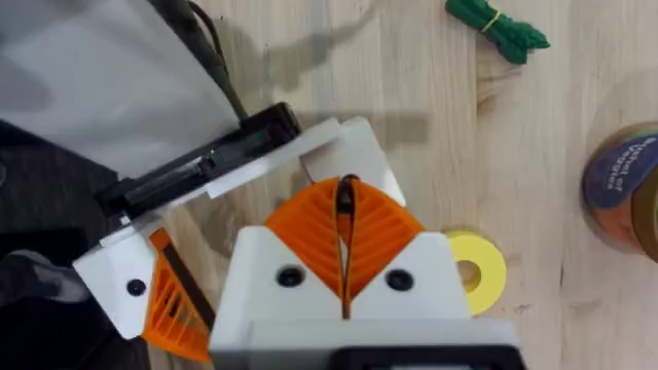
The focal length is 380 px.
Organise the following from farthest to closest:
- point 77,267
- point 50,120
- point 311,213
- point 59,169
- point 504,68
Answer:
point 59,169 → point 504,68 → point 77,267 → point 311,213 → point 50,120

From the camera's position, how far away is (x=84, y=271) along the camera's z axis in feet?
0.643

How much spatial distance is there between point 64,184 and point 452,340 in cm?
146.7

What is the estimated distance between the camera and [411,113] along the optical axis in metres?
0.369

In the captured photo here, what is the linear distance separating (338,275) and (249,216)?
254mm

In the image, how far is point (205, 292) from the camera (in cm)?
39.1

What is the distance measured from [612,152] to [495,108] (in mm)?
115

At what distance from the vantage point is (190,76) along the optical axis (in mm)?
146

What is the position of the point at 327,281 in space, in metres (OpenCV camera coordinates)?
(-0.002, 0.038, 0.139)

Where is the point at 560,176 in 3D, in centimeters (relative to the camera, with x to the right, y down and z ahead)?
(23.4, -0.3, 38.7)

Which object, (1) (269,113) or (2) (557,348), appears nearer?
(1) (269,113)

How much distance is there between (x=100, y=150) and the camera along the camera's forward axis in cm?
14.9

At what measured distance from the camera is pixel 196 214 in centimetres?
37.8

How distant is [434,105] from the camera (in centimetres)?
36.9

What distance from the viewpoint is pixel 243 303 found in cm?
12.2

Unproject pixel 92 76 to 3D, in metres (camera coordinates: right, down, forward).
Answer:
(-0.078, -0.033, 0.122)

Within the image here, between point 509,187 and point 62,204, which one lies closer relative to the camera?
point 509,187

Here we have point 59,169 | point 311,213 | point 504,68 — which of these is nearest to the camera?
point 311,213

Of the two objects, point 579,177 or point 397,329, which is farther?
point 579,177

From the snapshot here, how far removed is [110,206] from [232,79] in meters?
0.210

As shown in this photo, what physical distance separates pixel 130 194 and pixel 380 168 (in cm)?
12.4

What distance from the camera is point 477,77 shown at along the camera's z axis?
36.6 centimetres

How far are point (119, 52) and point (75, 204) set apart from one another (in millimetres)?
1388
